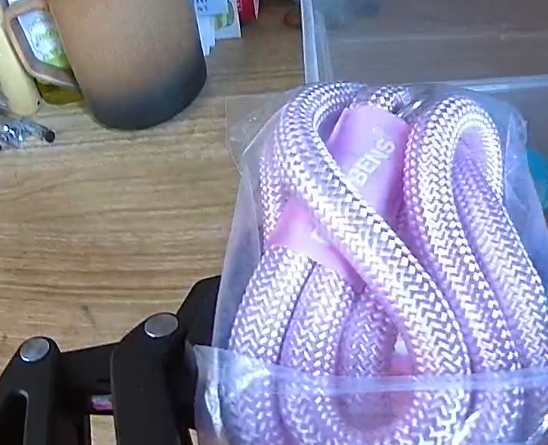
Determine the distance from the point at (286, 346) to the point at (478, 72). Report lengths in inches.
10.6 inches
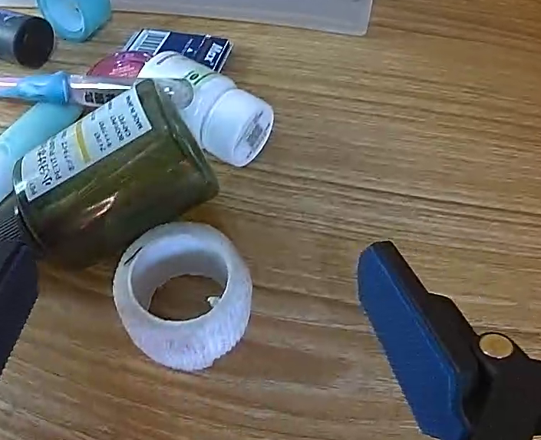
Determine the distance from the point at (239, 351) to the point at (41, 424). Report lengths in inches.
2.5 inches
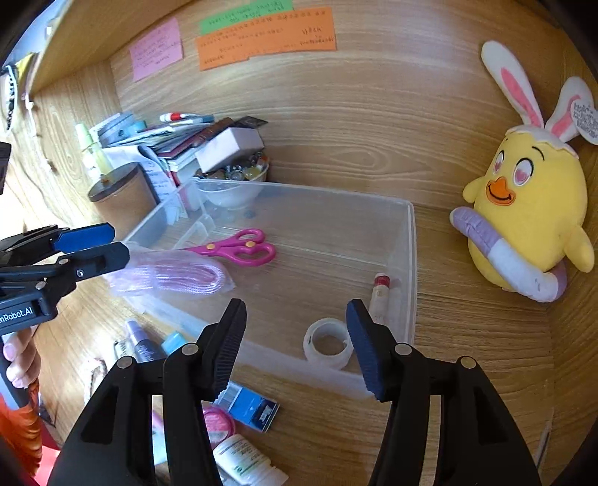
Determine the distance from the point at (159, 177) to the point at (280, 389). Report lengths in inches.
12.2 inches
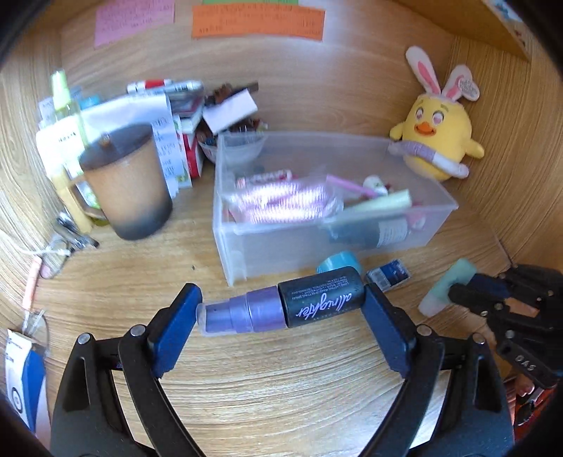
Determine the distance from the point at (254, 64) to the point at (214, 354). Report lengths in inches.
15.1 inches
